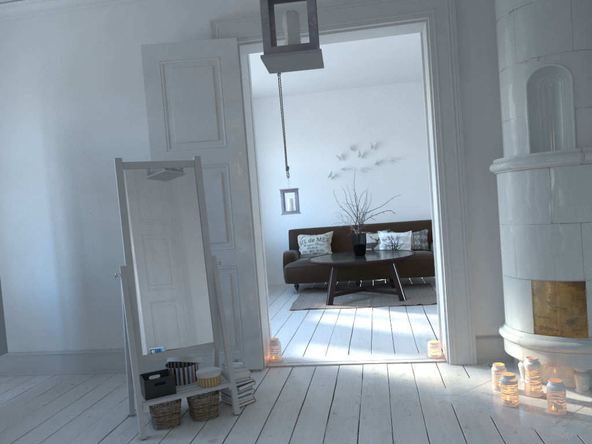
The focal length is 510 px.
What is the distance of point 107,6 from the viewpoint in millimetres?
3765

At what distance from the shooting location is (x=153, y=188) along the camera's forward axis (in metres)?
2.92

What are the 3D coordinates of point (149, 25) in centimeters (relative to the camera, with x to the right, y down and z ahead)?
(-106, -149, 372)

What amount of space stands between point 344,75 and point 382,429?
16.7 feet

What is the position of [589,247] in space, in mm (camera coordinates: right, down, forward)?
(1586, 88, 2765)

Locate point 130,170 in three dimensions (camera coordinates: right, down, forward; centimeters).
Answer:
(-93, -34, 288)

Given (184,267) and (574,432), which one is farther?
(184,267)

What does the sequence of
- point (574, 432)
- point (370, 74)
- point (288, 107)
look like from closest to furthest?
point (574, 432), point (370, 74), point (288, 107)

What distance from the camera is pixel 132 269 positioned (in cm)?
282

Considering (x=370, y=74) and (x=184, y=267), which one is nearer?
(x=184, y=267)

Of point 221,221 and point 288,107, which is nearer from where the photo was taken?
point 221,221

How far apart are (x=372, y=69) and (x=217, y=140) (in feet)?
11.7

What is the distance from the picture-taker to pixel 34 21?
3.86 m

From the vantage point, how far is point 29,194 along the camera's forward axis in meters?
3.95

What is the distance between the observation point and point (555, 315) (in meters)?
2.86

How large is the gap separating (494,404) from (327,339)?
1805mm

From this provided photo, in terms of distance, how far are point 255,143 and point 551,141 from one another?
2035mm

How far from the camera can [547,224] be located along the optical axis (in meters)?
2.83

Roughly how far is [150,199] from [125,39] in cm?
155

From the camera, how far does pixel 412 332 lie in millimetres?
4403

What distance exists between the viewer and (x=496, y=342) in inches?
136

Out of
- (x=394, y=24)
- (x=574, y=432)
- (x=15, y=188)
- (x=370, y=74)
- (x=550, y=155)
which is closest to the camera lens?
(x=574, y=432)

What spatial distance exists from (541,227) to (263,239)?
196 cm
